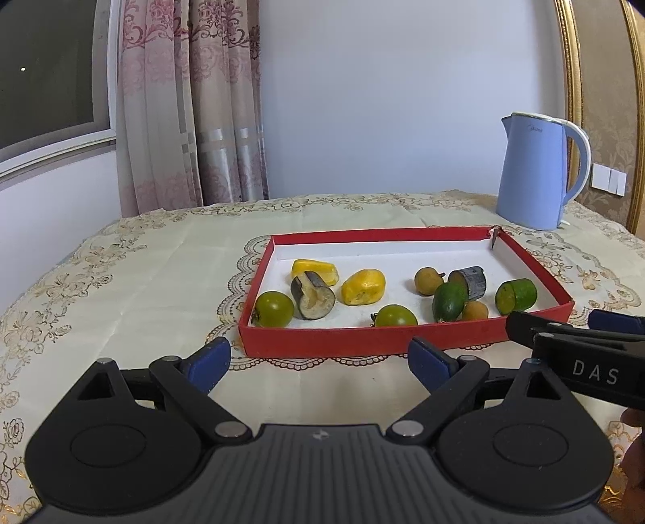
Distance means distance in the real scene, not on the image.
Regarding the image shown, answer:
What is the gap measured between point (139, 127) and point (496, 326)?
945 mm

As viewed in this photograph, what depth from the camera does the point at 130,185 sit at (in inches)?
30.83

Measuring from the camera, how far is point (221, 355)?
12.5 cm

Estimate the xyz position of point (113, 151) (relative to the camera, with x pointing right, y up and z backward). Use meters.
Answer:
(-0.678, 0.382, -0.763)

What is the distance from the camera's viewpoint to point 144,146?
2.372 ft

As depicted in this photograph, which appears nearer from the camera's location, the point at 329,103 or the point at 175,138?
the point at 175,138

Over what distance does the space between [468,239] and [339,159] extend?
94.1cm

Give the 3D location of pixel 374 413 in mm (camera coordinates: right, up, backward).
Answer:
(36, -98, -186)

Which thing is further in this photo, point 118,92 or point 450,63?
point 450,63

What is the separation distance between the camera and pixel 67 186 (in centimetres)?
63.8

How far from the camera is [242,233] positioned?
0.48 metres

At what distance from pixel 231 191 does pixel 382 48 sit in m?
0.82

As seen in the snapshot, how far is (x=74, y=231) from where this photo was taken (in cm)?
68.6

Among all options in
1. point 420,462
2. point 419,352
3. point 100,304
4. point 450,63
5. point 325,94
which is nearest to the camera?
point 420,462

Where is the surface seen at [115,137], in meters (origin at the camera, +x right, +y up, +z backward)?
(-0.661, 0.422, -0.740)

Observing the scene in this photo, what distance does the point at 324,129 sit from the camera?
1180 millimetres

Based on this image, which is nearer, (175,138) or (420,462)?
(420,462)

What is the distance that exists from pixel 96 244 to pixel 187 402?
61.0cm

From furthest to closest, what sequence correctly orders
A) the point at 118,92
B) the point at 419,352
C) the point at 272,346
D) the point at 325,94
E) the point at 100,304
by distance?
the point at 325,94 → the point at 118,92 → the point at 100,304 → the point at 272,346 → the point at 419,352

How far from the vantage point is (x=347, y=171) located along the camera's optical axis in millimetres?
1224

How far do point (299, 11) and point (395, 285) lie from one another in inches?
51.45

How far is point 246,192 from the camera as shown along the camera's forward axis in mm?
1124

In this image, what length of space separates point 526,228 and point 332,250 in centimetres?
40.3
